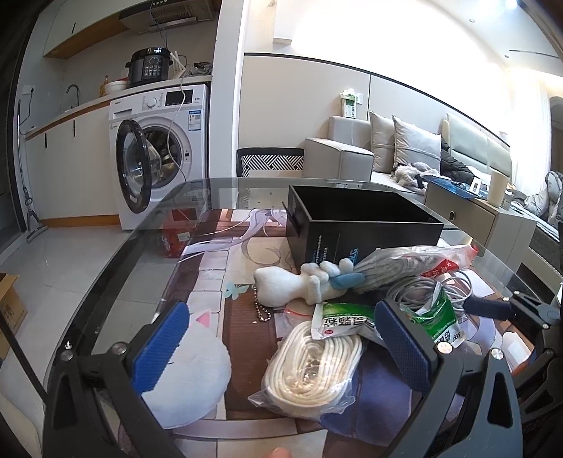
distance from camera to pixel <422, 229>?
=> 8.3 inches.
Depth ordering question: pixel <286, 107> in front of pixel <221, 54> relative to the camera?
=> No.
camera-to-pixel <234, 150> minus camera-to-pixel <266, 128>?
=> -13.6 inches.
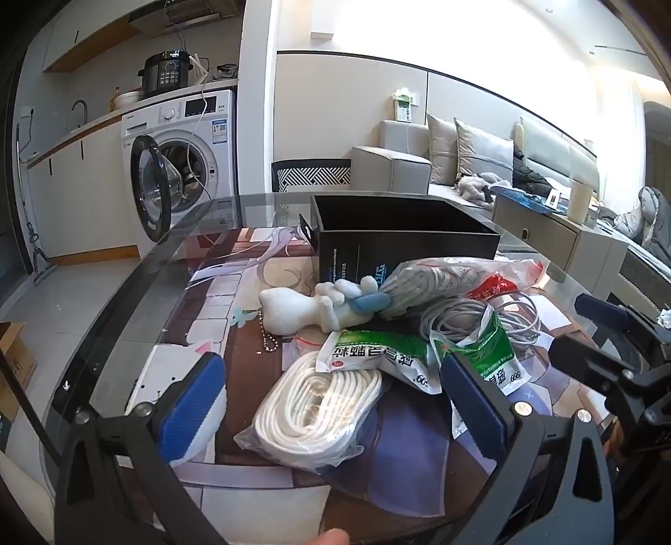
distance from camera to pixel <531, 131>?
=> 54.0 inches.
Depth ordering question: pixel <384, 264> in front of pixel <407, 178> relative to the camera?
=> Yes.
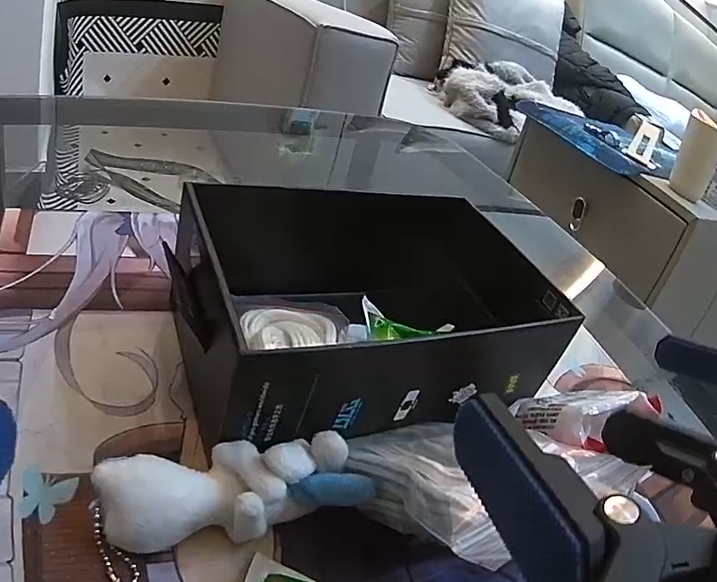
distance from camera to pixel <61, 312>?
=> 9.5 inches.
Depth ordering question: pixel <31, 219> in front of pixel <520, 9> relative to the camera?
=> Yes.
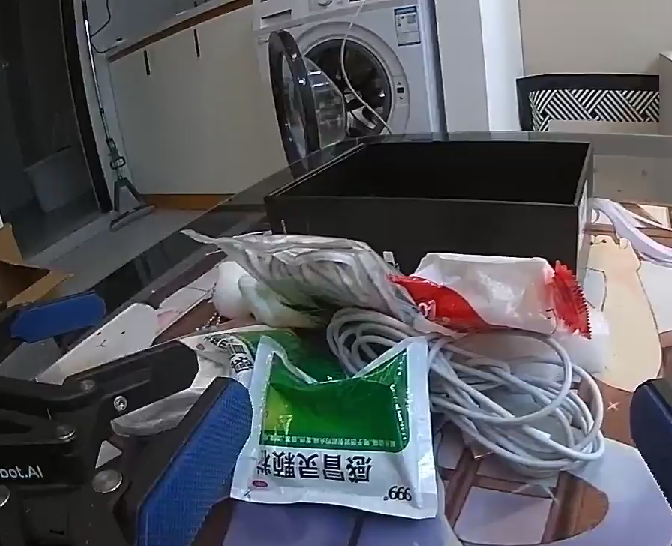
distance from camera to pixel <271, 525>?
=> 6.2 inches.
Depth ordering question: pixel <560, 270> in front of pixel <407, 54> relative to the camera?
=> Yes.
